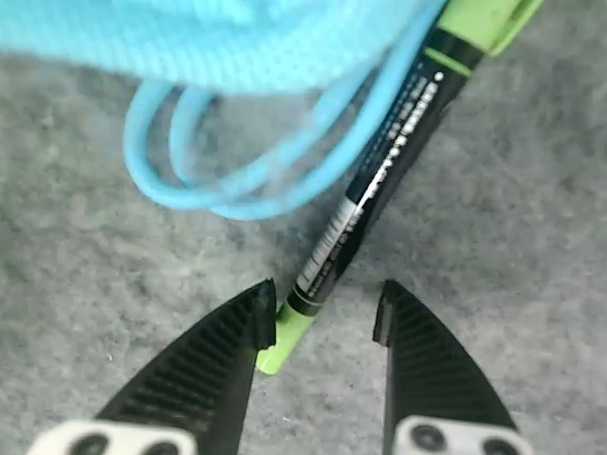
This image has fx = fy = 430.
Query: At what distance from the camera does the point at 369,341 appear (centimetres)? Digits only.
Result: 13.6
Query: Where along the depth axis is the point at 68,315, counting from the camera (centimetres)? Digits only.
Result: 13.4
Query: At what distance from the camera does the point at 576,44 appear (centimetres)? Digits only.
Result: 10.0
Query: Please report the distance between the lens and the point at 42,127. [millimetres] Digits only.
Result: 109
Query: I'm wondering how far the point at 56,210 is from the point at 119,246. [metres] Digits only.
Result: 0.019
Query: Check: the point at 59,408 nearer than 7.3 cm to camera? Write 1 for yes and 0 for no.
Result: 0
